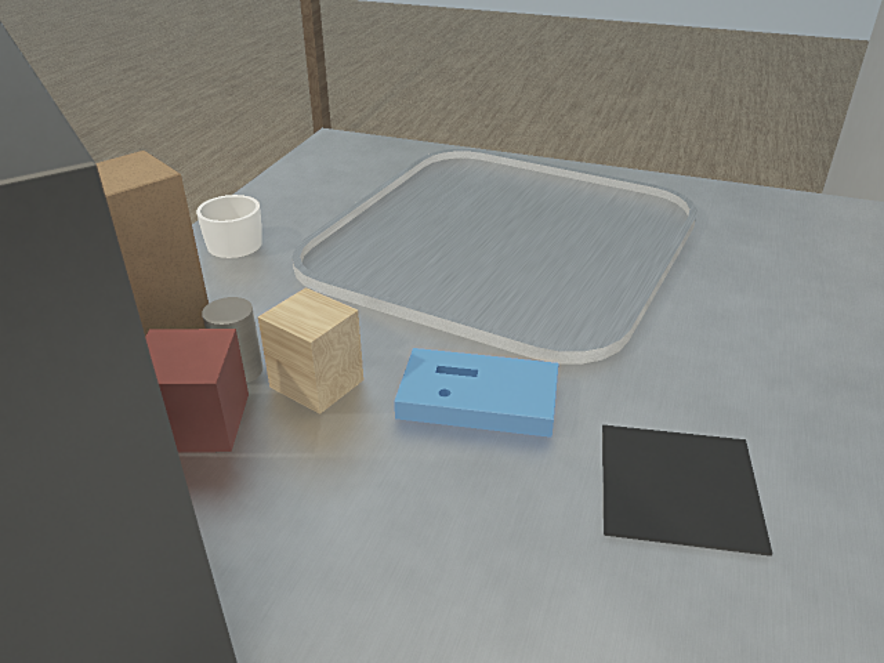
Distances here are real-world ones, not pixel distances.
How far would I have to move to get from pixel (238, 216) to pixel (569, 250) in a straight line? Around 30.5 cm.
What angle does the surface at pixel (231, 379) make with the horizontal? Around 90 degrees.
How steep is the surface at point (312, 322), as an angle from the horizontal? Around 0 degrees.
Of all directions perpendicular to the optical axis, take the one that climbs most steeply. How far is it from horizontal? Around 55 degrees.
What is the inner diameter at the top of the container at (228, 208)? Around 4.8 cm.
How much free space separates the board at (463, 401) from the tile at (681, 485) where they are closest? Around 3.1 cm.
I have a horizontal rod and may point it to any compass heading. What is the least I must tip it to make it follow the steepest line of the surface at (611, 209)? Around 0 degrees.
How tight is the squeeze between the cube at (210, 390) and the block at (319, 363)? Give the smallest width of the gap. Around 1.5 cm.
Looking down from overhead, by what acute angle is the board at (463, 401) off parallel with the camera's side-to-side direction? Around 10 degrees.
